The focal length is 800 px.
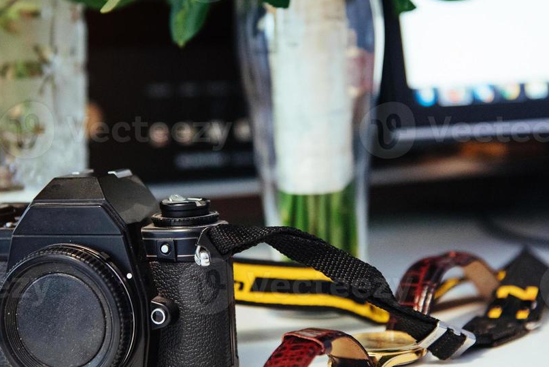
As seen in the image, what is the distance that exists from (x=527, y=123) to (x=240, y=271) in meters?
0.29

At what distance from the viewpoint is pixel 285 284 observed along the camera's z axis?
54 cm

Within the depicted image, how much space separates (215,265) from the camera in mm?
422

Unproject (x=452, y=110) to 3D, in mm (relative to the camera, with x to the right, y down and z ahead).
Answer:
(145, -60, 658)

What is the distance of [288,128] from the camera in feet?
1.83

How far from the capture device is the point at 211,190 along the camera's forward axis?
2.46 ft

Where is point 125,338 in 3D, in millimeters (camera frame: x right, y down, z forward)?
(-75, 78, 405)

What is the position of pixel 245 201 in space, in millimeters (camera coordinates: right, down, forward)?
(-26, 17, 737)

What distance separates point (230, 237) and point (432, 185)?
0.48 metres

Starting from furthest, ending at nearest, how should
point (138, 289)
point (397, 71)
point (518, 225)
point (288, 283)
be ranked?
1. point (518, 225)
2. point (397, 71)
3. point (288, 283)
4. point (138, 289)

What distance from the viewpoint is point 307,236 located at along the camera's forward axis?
44 centimetres

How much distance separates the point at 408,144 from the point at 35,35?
1.04 ft

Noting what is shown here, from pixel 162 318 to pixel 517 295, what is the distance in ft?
0.84

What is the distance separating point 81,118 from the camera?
2.24 feet

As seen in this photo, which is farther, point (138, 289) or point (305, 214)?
point (305, 214)

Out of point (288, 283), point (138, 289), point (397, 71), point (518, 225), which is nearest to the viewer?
point (138, 289)

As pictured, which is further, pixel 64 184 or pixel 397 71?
pixel 397 71

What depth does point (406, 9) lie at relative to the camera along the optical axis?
21.3 inches

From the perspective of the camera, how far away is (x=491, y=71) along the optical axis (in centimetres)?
67

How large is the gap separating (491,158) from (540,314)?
443 mm

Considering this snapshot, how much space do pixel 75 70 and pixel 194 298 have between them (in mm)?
322

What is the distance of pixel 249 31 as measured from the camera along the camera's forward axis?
0.58 metres

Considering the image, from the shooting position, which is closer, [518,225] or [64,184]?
[64,184]
